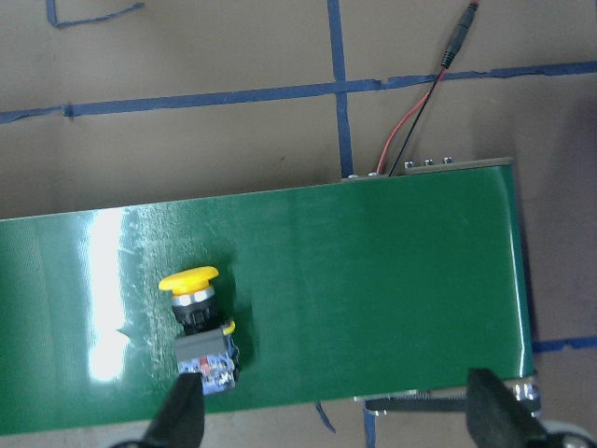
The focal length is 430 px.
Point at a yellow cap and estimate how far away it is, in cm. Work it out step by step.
Position in the image: (187, 282)
Edge pixels: (161, 289), (217, 275)
Size in the image = √((217 − 161)² + (289 − 275)²) = 58 px
Actual size ≈ 3.8 cm
Depth = focal length × actual size / size in the image = 430 × 3.8 / 58 = 28.2 cm
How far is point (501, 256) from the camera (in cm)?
30.7
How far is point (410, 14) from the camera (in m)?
0.375
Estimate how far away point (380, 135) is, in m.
0.375
